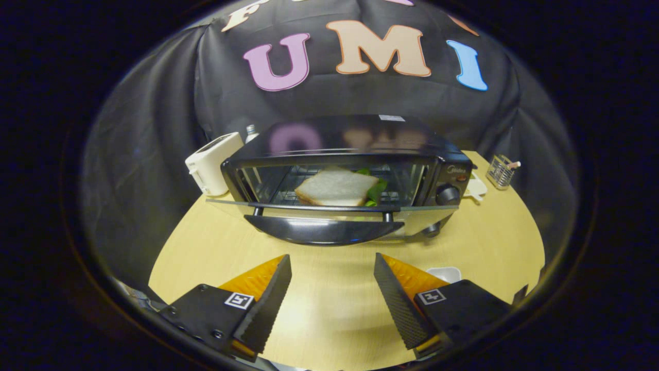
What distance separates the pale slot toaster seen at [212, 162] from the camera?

0.411 metres

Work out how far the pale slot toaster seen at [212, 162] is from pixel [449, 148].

0.576 metres

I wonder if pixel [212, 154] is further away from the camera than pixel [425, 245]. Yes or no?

Yes

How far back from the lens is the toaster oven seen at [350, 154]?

0.175 metres

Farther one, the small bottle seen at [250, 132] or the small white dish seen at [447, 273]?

The small bottle

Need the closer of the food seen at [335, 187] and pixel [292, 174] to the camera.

The food seen at [335, 187]

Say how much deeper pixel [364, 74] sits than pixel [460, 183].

0.272 metres

